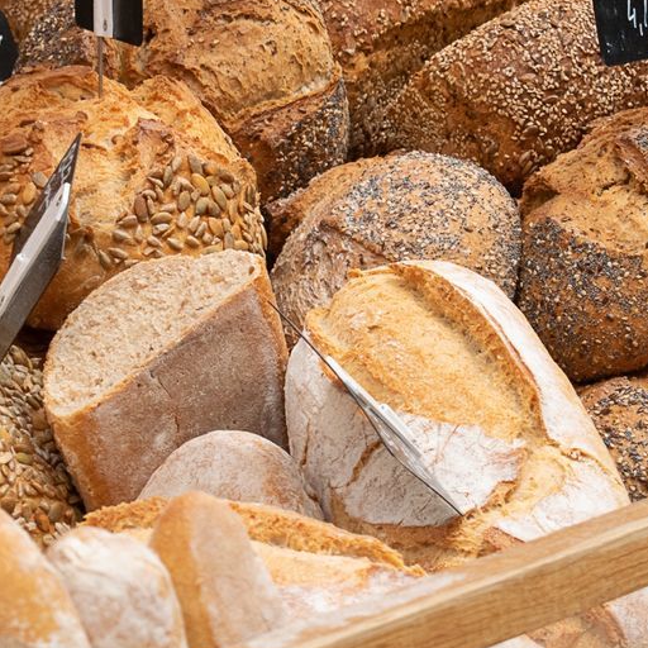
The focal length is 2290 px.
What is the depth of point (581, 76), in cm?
144.5
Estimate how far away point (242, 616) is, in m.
0.874
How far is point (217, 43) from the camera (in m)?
1.428
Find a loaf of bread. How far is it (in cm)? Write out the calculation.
Location: (446, 415)
Opposite edges: (309, 314), (581, 519)
Size in the image = √((581 − 309)² + (519 − 314)²) = 341 px
Actual size ≈ 17.3 cm
Distance from the camera = focal length × actual size / size in the image = 2290 × 17.3 / 341 = 116.2 cm
